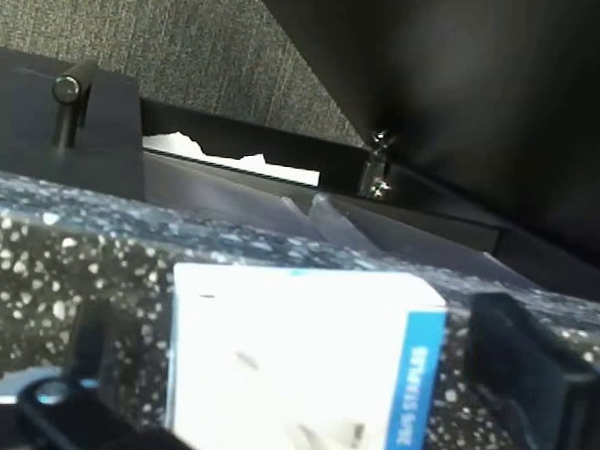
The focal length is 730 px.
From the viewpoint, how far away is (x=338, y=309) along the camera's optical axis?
15.8 centimetres

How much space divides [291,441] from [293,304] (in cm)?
3.2

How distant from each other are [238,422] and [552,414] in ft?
0.202

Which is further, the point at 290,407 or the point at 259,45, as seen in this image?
the point at 259,45

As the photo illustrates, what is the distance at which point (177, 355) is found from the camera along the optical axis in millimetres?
153

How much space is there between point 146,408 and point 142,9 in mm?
800

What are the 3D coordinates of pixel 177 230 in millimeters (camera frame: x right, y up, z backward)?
(-29, -1, -172)

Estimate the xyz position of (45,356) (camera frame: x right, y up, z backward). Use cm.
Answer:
(-5.9, -3.0, -16.1)

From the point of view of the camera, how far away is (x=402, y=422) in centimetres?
16.8

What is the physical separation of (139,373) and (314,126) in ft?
2.666

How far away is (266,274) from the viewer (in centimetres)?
16.3

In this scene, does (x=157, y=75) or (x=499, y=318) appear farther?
(x=157, y=75)

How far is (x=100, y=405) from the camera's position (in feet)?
0.353

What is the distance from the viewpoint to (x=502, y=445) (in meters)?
0.190

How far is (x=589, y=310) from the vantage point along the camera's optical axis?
8.10 inches

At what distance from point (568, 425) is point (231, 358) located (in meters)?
0.064

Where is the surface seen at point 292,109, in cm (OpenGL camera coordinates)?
(-1.2, 14.7, -95.2)

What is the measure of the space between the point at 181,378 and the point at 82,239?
0.124 feet

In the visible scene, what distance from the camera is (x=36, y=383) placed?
0.111m

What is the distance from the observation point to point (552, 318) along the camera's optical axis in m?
0.191
